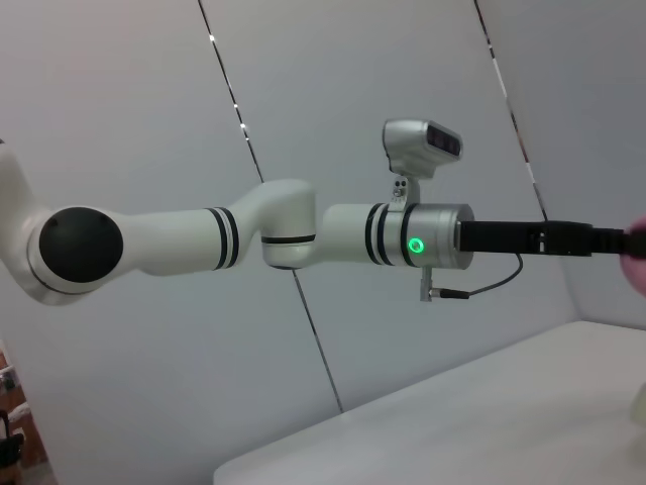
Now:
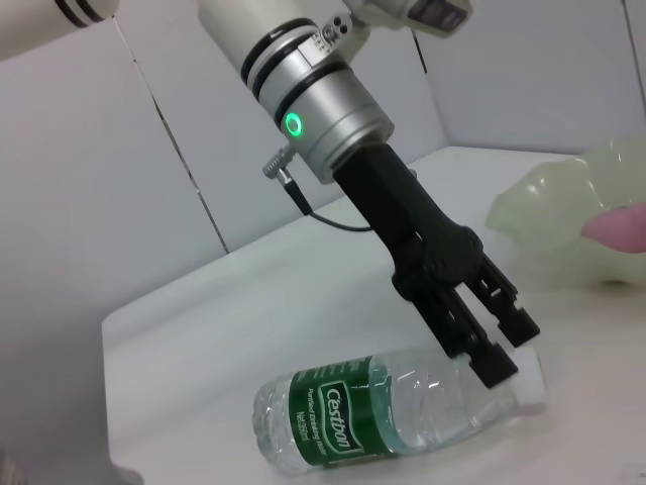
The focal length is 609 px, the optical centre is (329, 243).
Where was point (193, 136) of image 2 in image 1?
[320, 294]
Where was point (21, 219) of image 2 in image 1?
[156, 362]
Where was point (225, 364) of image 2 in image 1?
out of view
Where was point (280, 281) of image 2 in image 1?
[397, 452]
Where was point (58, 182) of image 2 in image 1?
[193, 329]
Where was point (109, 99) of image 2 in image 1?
[249, 257]
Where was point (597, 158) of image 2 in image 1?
out of view
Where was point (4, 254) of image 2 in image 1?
[135, 394]
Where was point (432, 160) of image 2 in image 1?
[561, 335]
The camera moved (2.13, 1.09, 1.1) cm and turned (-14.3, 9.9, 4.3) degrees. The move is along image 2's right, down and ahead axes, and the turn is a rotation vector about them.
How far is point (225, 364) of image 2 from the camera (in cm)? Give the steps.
Same point in image 1: out of view, so can't triangulate
Depth ≈ 59.0 cm
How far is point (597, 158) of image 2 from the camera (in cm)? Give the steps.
Same point in image 1: out of view, so can't triangulate
Depth ≈ 58.1 cm
